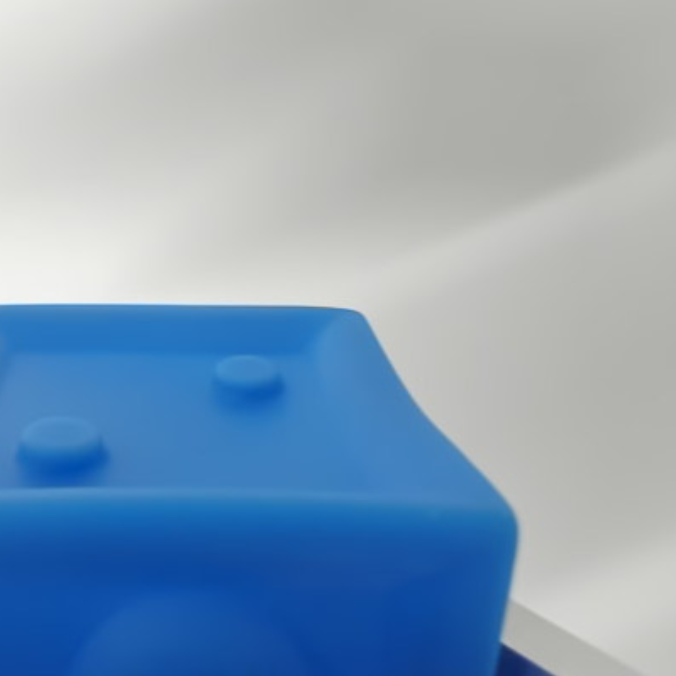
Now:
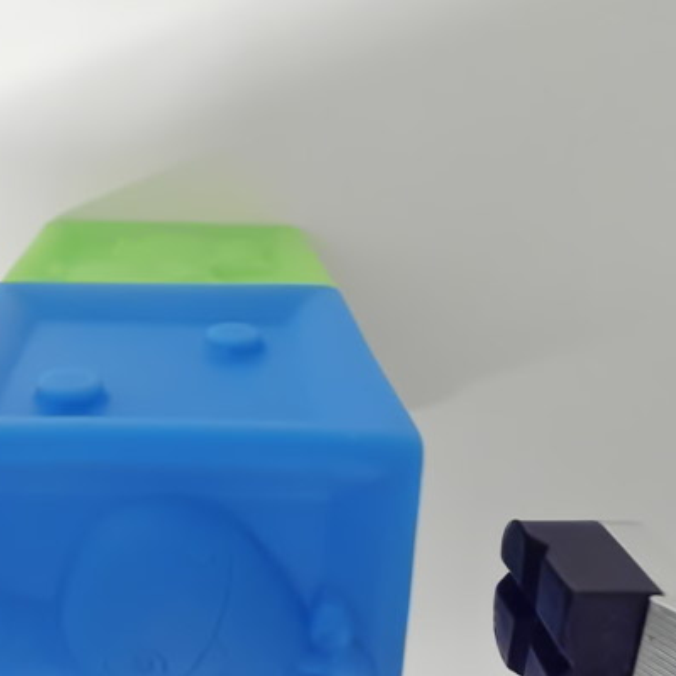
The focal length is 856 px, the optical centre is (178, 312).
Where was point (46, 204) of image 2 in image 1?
out of view
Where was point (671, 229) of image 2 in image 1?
out of view
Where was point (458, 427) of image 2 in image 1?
out of view
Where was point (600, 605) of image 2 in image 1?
out of view
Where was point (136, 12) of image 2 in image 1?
out of view
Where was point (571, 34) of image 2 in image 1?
out of view
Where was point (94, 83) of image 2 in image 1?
out of view
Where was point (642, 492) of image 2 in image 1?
out of view
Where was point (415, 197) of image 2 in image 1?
out of view
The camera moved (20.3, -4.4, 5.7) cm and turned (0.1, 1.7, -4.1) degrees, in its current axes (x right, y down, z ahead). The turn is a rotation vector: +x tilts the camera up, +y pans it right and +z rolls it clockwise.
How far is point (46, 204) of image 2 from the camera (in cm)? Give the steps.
Match in image 1: out of view, so can't triangulate
Estimated depth ≈ 17.7 cm
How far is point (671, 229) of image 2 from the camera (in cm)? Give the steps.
Match in image 1: out of view, so can't triangulate
Estimated depth ≈ 17.8 cm
